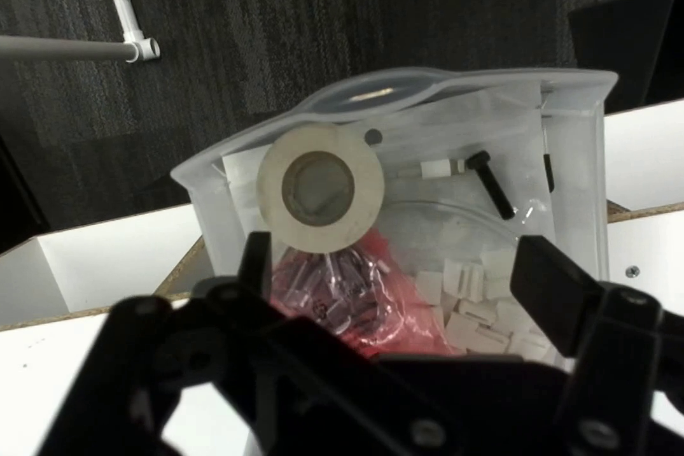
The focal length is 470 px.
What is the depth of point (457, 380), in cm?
8.9
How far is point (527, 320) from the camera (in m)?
0.213
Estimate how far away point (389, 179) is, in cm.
20.8
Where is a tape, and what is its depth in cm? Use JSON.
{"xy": [321, 183], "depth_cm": 20.2}
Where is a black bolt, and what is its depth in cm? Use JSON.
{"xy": [477, 162], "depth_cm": 20.2}
